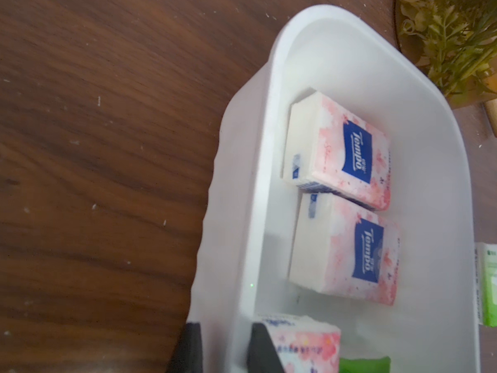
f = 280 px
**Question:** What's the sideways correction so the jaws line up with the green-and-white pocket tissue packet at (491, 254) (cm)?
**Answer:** Right: 25.7cm.

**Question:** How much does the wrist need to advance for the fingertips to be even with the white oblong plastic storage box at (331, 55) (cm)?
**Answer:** 10.2cm.

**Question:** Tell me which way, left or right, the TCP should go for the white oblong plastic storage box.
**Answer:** Right.

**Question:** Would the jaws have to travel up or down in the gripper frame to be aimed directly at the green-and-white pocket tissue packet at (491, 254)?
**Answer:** Down.

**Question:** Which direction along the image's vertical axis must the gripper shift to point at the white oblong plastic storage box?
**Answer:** Up.

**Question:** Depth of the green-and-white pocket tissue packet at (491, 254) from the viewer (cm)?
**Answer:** 27.4cm.

